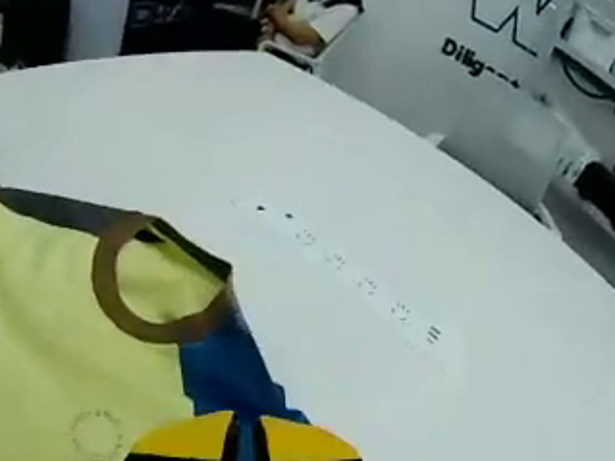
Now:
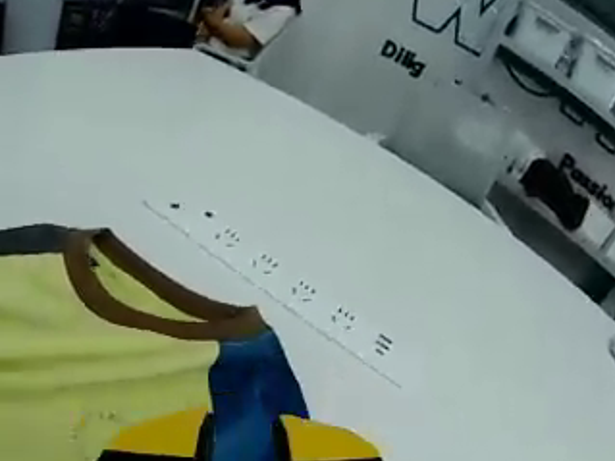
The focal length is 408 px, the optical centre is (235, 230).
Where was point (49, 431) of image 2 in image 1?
[164, 392]
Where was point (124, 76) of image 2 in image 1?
[201, 80]
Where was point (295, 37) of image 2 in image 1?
[358, 35]
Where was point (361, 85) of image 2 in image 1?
[422, 83]
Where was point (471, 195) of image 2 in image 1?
[526, 198]
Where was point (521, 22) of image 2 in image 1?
[576, 24]
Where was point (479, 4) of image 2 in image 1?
[535, 4]
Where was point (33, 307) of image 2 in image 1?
[147, 293]
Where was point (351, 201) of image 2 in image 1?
[412, 205]
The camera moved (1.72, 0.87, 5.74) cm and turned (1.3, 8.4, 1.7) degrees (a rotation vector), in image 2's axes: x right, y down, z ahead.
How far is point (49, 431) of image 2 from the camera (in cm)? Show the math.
Same point in image 1: (164, 392)
Lens distortion: too large to triangulate
Depth: about 17.1 cm
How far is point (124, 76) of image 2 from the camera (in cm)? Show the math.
Same point in image 1: (201, 80)
Lens distortion: too large to triangulate
Depth: about 64.6 cm
